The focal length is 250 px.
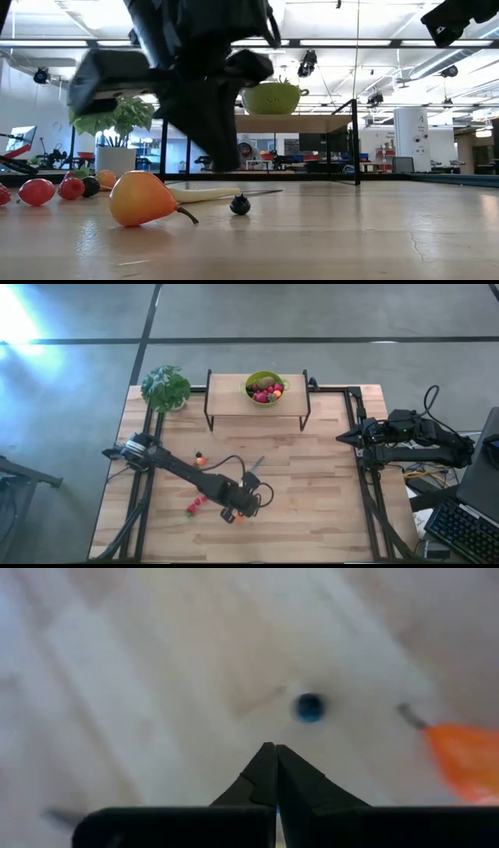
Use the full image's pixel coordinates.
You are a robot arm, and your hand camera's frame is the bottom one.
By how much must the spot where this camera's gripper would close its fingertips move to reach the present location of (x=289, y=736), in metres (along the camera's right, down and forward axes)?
(0.010, -0.005, 0.027)

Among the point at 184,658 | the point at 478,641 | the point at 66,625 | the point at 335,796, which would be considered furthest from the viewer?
the point at 66,625

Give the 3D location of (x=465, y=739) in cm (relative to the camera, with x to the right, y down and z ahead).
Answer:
(8.4, 1.1, 9.8)

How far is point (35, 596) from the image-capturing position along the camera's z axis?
191 mm

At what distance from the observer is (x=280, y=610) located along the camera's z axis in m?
0.14

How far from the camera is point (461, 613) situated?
0.370 ft

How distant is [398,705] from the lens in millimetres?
121

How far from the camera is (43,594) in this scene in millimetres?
189

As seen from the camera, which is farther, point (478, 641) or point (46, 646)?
point (46, 646)

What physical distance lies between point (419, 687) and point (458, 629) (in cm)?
3.0

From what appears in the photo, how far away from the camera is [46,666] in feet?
0.62

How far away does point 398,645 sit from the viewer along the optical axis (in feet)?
0.40

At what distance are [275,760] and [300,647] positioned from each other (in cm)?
7.1

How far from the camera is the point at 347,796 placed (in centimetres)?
6.3

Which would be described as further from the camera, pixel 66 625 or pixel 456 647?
pixel 66 625

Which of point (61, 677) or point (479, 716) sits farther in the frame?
point (61, 677)

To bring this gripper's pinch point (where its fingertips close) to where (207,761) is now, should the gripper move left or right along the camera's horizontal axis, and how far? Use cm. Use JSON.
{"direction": "left", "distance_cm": 3.7}

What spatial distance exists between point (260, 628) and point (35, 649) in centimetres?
17.9

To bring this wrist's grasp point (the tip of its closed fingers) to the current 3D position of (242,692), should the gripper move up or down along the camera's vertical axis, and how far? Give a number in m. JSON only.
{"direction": "up", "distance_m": 0.029}

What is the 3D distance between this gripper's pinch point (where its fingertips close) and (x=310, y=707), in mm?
33

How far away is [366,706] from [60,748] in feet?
0.69

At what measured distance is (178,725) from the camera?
0.16 metres

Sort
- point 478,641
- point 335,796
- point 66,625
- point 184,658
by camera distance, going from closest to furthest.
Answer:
point 335,796
point 478,641
point 184,658
point 66,625

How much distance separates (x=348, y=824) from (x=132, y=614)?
17.6 cm

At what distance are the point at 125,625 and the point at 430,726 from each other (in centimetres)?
18.6

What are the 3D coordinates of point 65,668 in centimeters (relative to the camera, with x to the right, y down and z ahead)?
(-13.6, -3.1, 18.3)

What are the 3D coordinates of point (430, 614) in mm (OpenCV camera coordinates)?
(83, -45, 116)
